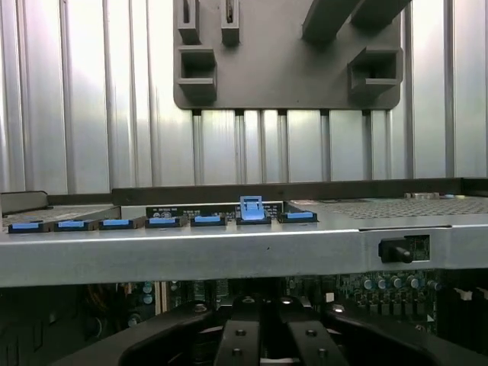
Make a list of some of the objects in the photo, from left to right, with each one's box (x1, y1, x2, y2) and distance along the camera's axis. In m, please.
metal server chassis: [0, 208, 488, 287]; 0.113 m
blue latch drive module: [8, 221, 53, 234]; 0.131 m
blue latch drive module: [54, 220, 99, 232]; 0.132 m
blue latch drive module: [99, 217, 146, 230]; 0.136 m
blue latch drive module: [145, 217, 188, 229]; 0.132 m
gray plastic tool holder: [173, 0, 411, 110]; 0.275 m
blue latch drive module: [191, 215, 227, 226]; 0.134 m
blue latch drive module: [236, 196, 271, 225]; 0.144 m
blue latch drive module: [278, 211, 318, 223]; 0.134 m
green circuit board: [286, 271, 439, 334]; 0.264 m
green circuit board: [406, 236, 430, 261]; 0.114 m

